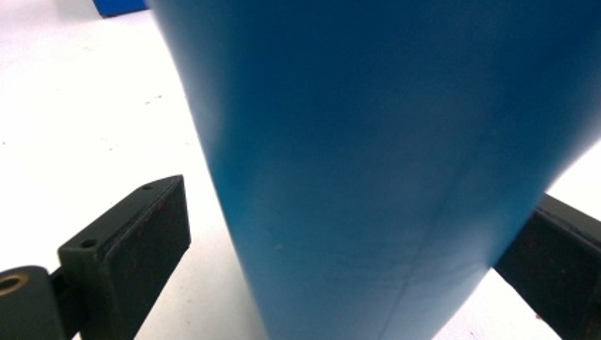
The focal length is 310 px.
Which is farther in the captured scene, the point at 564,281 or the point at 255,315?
the point at 255,315

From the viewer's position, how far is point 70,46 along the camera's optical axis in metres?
0.310

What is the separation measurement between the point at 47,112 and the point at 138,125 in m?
0.079

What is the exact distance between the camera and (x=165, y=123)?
0.231 metres

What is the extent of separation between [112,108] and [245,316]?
19.9cm

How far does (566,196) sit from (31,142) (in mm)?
358

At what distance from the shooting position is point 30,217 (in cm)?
17.8

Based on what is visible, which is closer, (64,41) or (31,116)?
(31,116)

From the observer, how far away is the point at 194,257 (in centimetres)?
16.1

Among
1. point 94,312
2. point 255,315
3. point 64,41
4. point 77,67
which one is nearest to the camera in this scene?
point 94,312

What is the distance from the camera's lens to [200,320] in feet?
0.462

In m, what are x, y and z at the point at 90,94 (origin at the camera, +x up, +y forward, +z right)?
(0.063, 0.256, -0.176)

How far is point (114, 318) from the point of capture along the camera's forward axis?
6.1 centimetres

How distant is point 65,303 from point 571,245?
0.100 metres

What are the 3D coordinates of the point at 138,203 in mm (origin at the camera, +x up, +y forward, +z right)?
(-8, 75, -39)

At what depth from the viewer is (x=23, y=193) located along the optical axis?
7.44 inches

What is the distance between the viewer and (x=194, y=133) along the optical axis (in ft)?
0.736

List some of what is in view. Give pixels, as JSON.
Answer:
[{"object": "bottle", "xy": [369, 155]}]
